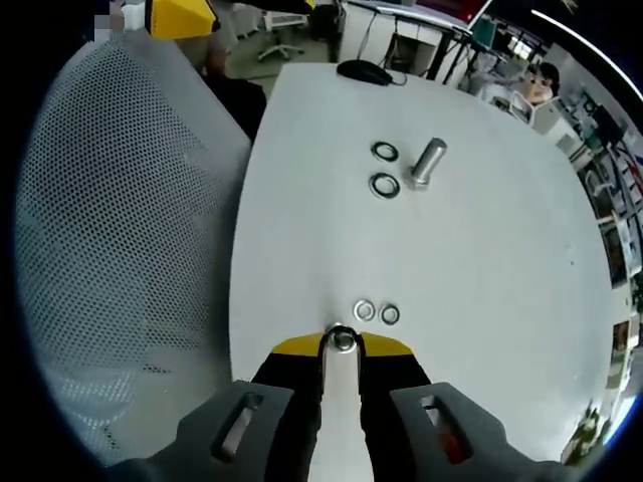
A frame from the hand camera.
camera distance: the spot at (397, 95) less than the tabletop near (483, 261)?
No
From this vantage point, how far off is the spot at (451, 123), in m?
It's roughly 0.306 m from the lens.
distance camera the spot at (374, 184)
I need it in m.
Around 0.224 m.
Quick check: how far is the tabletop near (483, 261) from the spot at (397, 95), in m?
Roughly 0.318 m in a straight line.
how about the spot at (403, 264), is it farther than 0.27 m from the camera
No
